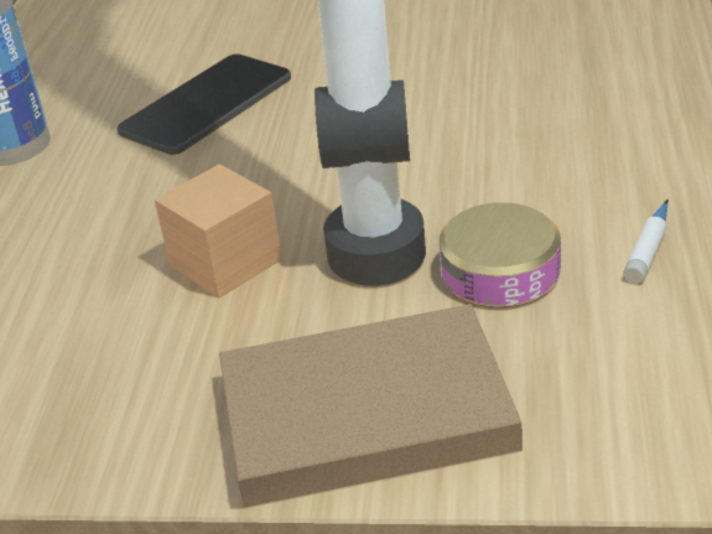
Could you estimate how far the box located at column 365, row 404 is from the camera? 29.3 inches
Estimate the depth separation of the phone located at column 203, row 103 relative to the block located at column 219, row 229. 9.5 inches
Estimate how far the can located at column 499, row 254 lies from the box located at column 365, row 404 in the physical scene. 6.2 inches
What's the extra depth of the can located at column 499, row 254 beyond the surface at column 431, row 532? 5.2 inches
The surface at column 42, row 200: more than 80 inches from the lens or not? Nope
How far off is the surface at column 379, row 415 from whoever took this picture? 29.0 inches
Distance to the surface at column 173, row 212 exceeds distance to the surface at column 285, row 524 by how much? 6.2 inches
